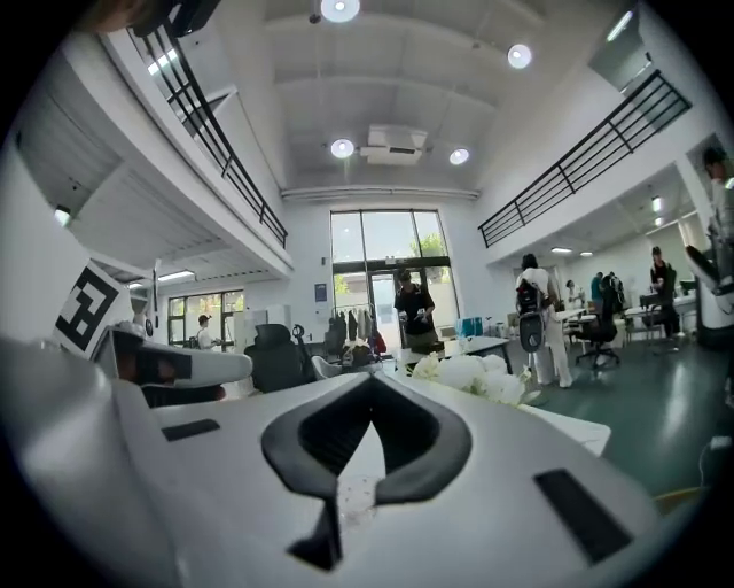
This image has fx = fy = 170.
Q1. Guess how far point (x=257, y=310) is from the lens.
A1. 3.57 metres

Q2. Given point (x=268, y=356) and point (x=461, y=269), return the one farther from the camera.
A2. point (x=461, y=269)

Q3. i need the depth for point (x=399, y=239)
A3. 5.05 metres

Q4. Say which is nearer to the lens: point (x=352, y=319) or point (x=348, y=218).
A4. point (x=352, y=319)

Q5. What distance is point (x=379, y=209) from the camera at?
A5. 5.18 metres

